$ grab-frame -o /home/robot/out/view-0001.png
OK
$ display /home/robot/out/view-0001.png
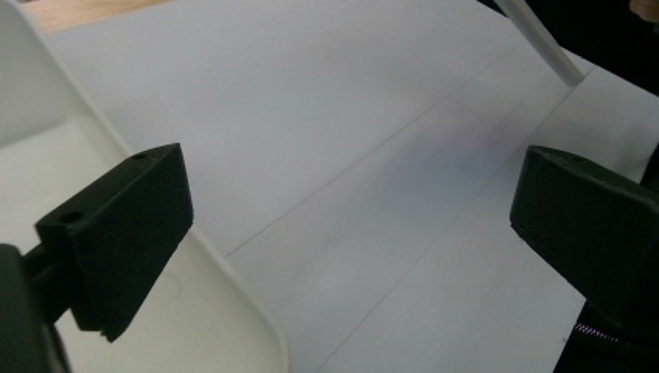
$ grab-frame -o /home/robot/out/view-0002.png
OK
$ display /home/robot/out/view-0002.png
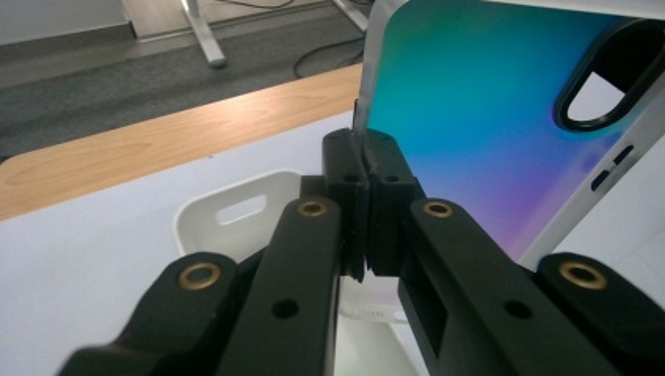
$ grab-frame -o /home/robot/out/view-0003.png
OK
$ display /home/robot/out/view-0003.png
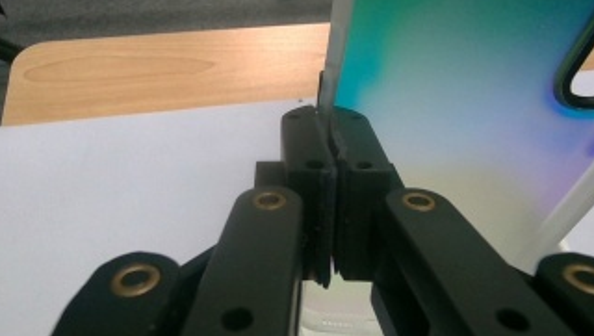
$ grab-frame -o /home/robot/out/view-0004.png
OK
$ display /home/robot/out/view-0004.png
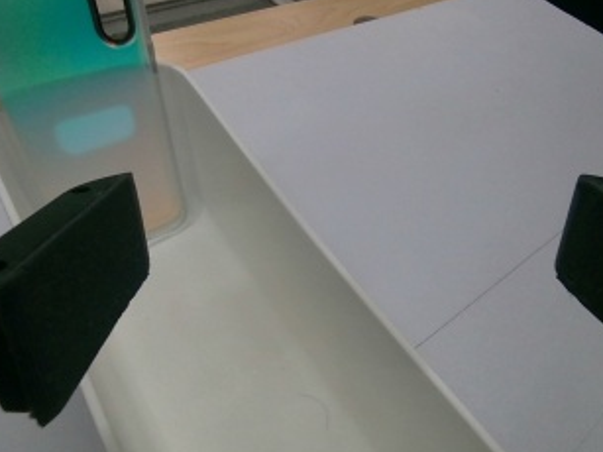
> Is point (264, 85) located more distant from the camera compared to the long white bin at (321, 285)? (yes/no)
yes
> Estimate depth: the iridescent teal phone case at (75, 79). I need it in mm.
210mm
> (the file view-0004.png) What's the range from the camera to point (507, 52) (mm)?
467mm
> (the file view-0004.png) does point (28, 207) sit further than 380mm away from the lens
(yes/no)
no
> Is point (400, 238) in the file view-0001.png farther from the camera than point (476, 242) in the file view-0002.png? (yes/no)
yes
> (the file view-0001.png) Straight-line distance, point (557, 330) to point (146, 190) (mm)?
280mm
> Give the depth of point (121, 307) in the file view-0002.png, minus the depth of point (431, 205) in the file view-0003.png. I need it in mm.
193mm
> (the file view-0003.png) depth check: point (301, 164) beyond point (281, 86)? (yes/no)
no
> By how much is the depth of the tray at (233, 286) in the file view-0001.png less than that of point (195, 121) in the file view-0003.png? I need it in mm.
131mm
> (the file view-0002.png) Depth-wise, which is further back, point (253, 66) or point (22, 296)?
point (253, 66)
